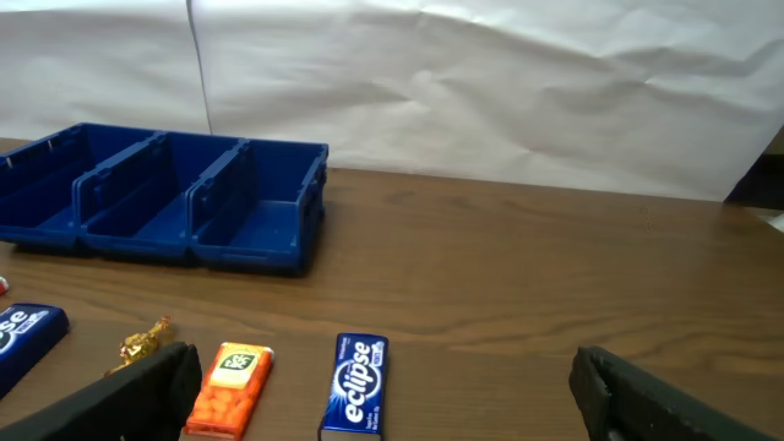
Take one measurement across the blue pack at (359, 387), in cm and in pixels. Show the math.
True size ≈ 3.4 cm
Edges: (331, 386), (383, 389)
Size in pixels = sqrt((383 - 331)^2 + (389 - 386)^2) = 52 px
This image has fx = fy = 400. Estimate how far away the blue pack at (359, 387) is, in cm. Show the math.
Distance from the camera = focal length * true size / size in pixels = 400 * 3.4 / 52 = 26.2 cm
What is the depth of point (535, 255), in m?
0.455
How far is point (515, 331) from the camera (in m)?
0.348
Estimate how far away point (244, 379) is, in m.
0.264
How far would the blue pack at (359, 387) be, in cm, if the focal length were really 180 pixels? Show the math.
Distance from the camera = focal length * true size / size in pixels = 180 * 3.4 / 52 = 11.8 cm
